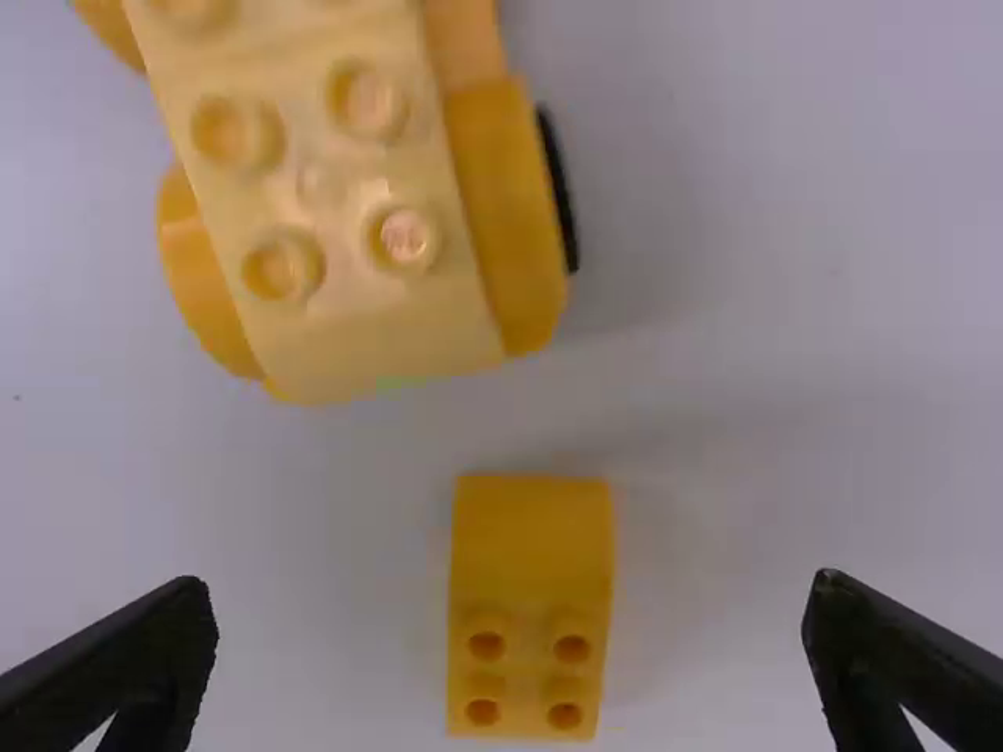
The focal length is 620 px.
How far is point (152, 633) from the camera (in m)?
0.079
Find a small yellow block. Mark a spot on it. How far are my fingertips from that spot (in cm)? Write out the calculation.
Where the fingertips would meet: at (507, 608), depth ~ 9.5 cm
Small yellow block: at (533, 603), depth ~ 11.0 cm
Forward = object depth - fingertip depth = 11.0 - 9.5 = 1.5 cm
Right of the fingertips ~ 0.5 cm
Down from the fingertips ~ 0.5 cm
Distance = sqrt(forward**2 + right**2 + down**2) = sqrt(1.5**2 + 0.5**2 + 0.5**2) = 1.7 cm
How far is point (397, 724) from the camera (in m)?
0.151
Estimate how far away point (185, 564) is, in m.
0.136
